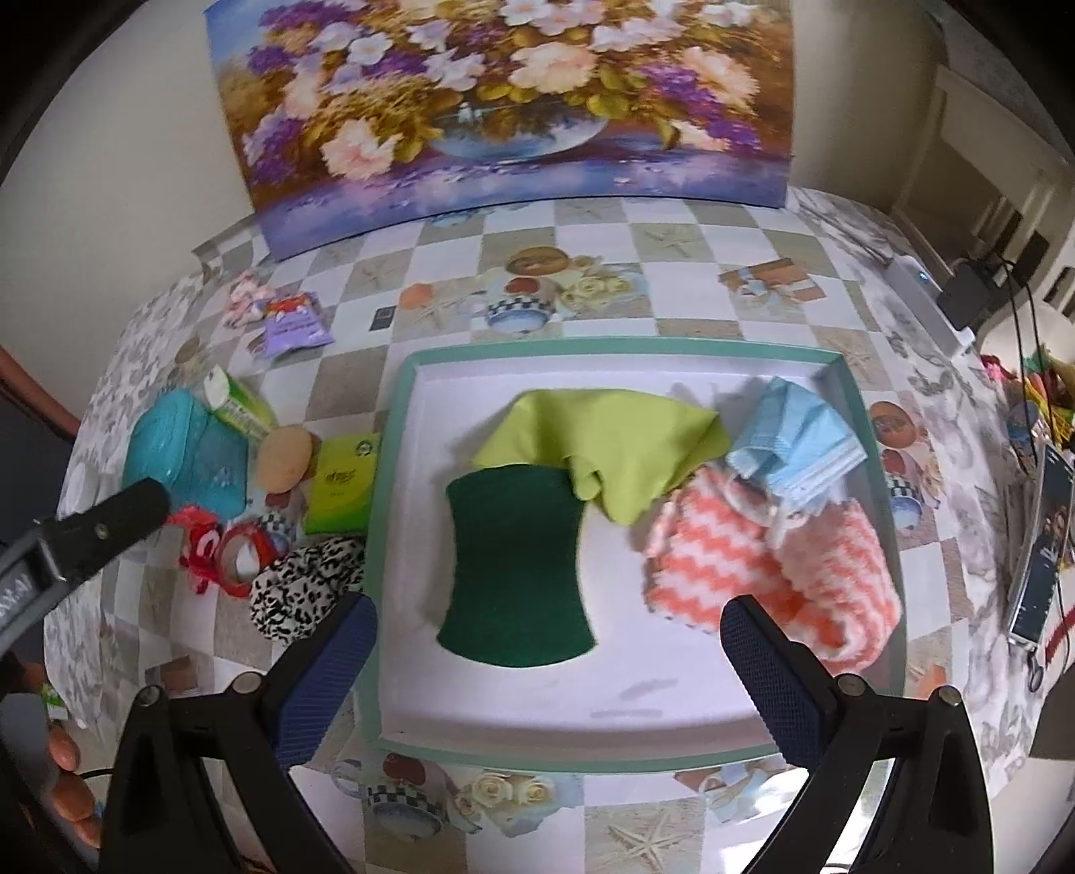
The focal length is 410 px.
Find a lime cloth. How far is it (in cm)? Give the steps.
Pixel: (604, 436)
Opposite edges: (499, 422), (690, 473)
Apparent span = sqrt((690 - 499)^2 + (473 - 422)^2) = 198 px
True span ≈ 11.0 cm
Distance from the camera = focal length * true span / apparent span = 410 * 11.0 / 198 = 22.8 cm
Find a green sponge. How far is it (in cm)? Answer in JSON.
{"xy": [514, 565], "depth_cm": 18.7}
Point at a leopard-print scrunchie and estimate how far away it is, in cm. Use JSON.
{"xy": [303, 591], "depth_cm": 19.4}
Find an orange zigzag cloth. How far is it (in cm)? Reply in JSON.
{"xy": [773, 572], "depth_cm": 18.7}
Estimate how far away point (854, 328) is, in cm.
26.0
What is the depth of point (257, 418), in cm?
25.1
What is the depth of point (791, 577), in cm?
17.6
